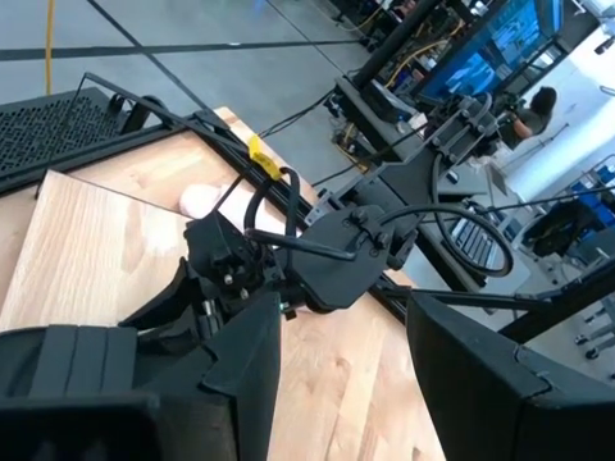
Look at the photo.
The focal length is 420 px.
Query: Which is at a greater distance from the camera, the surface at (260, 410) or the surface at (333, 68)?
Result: surface at (333, 68)
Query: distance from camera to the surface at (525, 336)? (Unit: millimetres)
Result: 763
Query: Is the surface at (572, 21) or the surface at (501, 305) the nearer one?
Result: surface at (501, 305)
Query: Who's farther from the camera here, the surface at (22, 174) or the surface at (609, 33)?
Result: surface at (609, 33)
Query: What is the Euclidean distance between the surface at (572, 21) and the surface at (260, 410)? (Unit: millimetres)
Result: 6512
